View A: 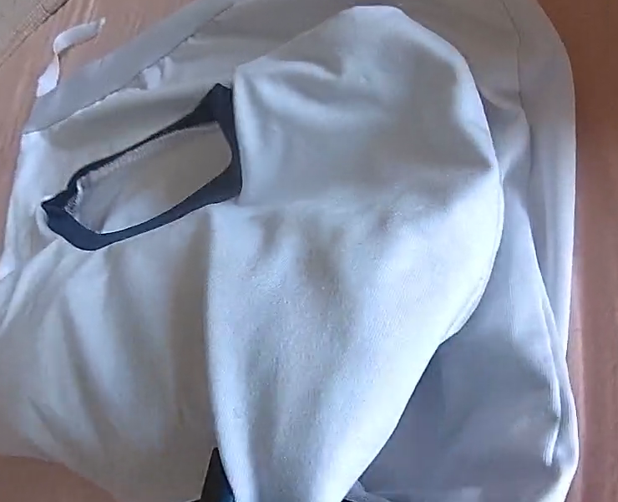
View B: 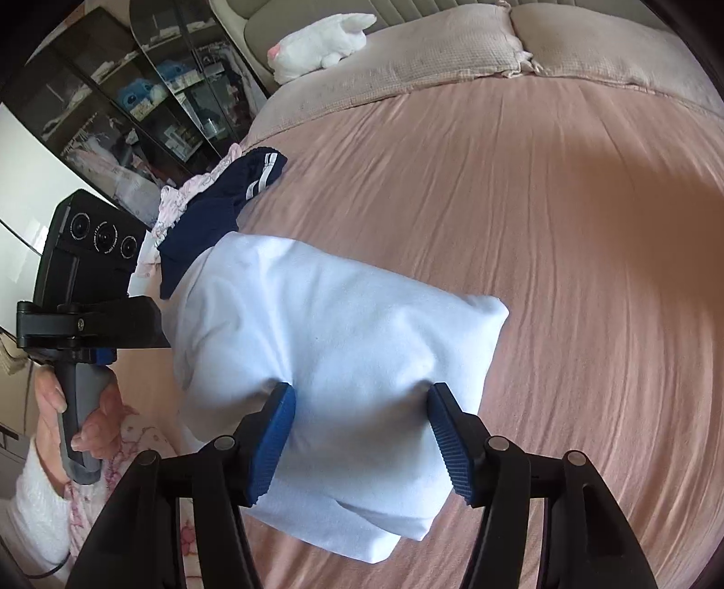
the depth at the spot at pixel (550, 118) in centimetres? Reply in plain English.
That's 20.3 centimeters.

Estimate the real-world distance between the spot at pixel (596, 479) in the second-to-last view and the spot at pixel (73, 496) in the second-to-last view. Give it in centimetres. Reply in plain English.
Best guess: 24.2 centimeters.

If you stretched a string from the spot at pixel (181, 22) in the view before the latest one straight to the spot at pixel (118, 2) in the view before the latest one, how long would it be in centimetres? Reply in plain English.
About 13.6 centimeters, straight-line.

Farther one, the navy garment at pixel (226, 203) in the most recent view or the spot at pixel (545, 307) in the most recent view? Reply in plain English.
The navy garment at pixel (226, 203) in the most recent view is more distant.

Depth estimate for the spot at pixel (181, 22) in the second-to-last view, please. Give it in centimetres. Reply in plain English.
I'd say 26.7 centimeters.

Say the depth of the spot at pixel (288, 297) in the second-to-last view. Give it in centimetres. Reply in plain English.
11.1 centimeters.

